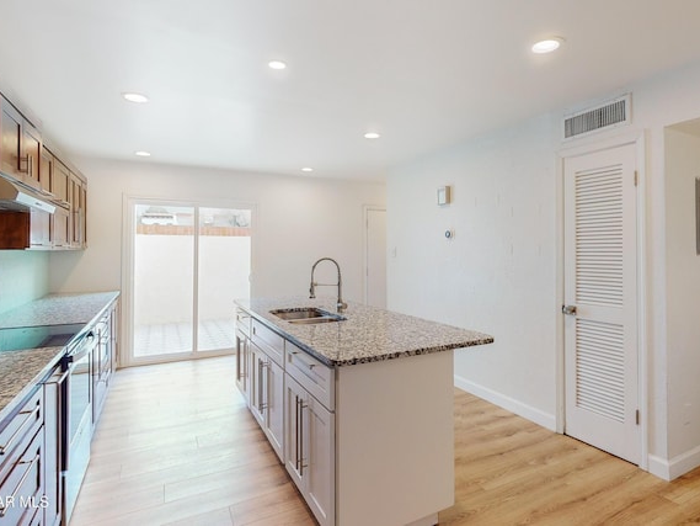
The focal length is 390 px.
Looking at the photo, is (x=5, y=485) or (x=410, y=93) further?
(x=410, y=93)

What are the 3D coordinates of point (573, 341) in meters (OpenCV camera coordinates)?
(1.67, 0.59, 2.90)

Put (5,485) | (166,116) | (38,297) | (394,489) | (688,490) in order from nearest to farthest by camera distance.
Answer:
(5,485)
(394,489)
(688,490)
(166,116)
(38,297)

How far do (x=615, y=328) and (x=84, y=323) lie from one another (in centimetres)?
349

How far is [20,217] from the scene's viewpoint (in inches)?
96.1

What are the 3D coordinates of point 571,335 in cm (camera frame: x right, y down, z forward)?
(166, 54, 292)

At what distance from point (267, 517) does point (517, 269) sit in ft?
8.49

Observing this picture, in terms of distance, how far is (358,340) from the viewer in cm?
198

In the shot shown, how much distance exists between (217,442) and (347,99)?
267 cm

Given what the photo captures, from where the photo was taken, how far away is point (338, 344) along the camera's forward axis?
6.21 ft

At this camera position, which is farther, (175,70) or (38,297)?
(38,297)

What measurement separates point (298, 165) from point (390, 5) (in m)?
3.39

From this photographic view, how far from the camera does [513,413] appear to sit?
11.0 ft

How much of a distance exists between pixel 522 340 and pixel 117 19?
3.44 meters

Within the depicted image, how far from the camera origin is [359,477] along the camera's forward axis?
5.74ft

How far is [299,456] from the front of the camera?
82.7 inches

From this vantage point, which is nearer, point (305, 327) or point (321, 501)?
point (321, 501)

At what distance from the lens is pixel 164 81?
8.52 feet

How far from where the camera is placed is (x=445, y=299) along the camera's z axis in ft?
13.6

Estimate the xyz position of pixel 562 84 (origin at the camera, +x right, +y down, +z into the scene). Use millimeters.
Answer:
(1393, -1166, 2552)

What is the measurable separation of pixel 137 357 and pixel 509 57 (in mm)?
4985

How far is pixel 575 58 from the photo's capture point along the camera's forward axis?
2.22m

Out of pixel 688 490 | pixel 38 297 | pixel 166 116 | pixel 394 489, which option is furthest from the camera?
pixel 38 297
